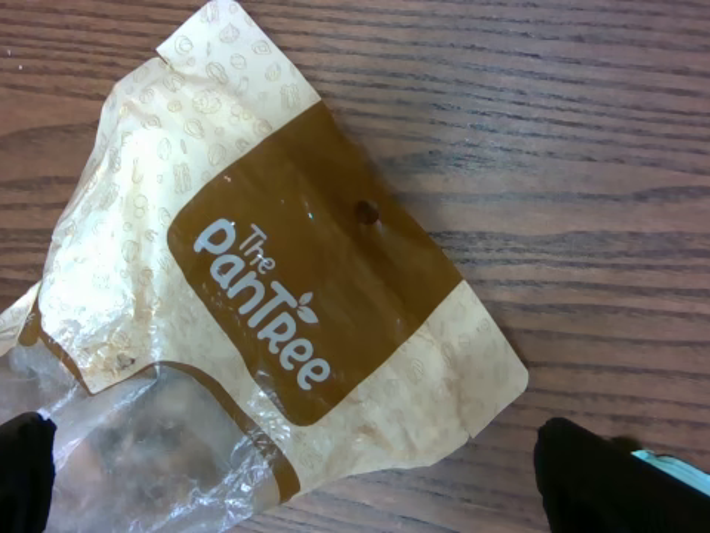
Is the gripper's aim off the snack bag located at (253, 345) by no more than 0.03 m?
A: Yes
B: No
A
Approach-axis distance from fingertips to the snack bag located at (253, 345), please.
A: 0.020 m
B: 0.042 m
B
